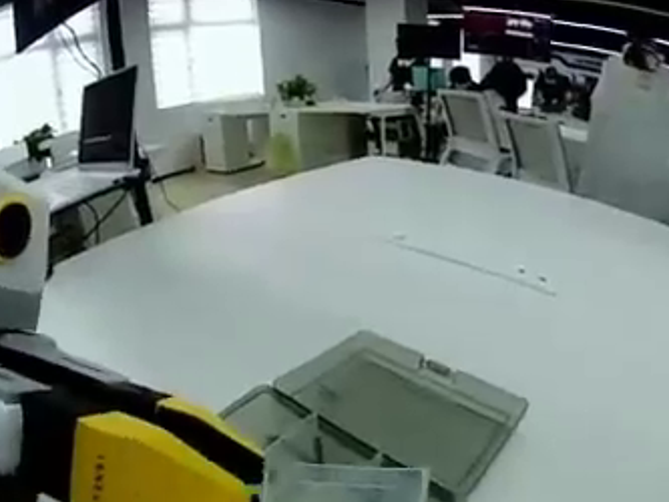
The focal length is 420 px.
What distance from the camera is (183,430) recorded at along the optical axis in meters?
0.123

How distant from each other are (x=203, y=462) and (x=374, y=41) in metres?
7.028

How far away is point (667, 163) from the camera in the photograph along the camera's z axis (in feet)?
2.834

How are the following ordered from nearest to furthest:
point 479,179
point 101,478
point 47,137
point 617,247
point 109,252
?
1. point 101,478
2. point 617,247
3. point 109,252
4. point 479,179
5. point 47,137

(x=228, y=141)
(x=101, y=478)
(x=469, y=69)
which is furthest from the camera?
(x=228, y=141)

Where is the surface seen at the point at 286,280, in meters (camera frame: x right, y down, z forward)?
(-0.064, 0.038, 0.563)

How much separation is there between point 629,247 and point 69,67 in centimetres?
493.1

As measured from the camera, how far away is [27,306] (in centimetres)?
14.6

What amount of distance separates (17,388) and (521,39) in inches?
126.49

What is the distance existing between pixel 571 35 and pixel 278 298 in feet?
19.733

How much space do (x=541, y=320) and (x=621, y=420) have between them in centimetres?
16.8

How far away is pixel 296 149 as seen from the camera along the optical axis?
14.330 ft

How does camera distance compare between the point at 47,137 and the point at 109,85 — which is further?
the point at 47,137

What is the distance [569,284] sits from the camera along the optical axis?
1.741 feet

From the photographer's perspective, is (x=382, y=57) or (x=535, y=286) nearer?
(x=535, y=286)

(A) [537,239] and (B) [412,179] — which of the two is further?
(B) [412,179]

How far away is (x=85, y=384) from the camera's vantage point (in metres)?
0.129

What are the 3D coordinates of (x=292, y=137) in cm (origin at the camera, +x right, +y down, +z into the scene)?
(-42.9, -120.8, 436.3)

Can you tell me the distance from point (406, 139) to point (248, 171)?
1.830 meters

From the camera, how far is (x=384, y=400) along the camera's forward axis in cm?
31.5

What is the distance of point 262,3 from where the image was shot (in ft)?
16.953

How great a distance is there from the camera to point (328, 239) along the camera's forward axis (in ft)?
2.271

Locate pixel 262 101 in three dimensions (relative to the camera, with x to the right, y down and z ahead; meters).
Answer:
(-0.946, -2.066, 5.482)
